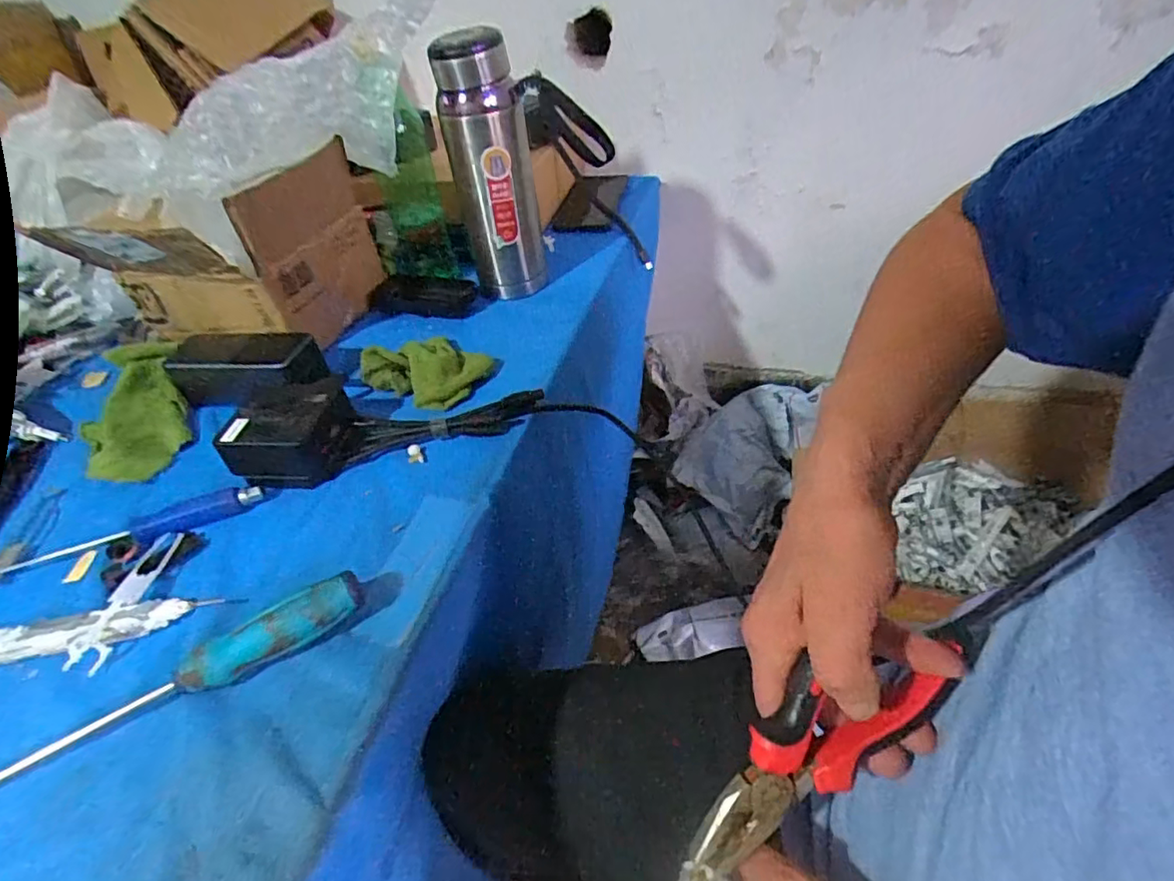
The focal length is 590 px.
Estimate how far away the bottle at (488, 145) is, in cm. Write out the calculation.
Edge pixels: (468, 26), (513, 299)
True size ~ 27.7 cm
Apparent size = sqrt((513 - 468)**2 + (299 - 26)**2) = 277 px
Depth = focal length * true size / apparent size = 590 * 27.7 / 277 = 59.0 cm
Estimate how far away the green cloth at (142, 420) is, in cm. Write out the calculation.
Edge pixels: (135, 343), (135, 482)
True size ~ 12.7 cm
Apparent size = 482 - 343 = 139 px
Depth = focal length * true size / apparent size = 590 * 12.7 / 139 = 53.9 cm
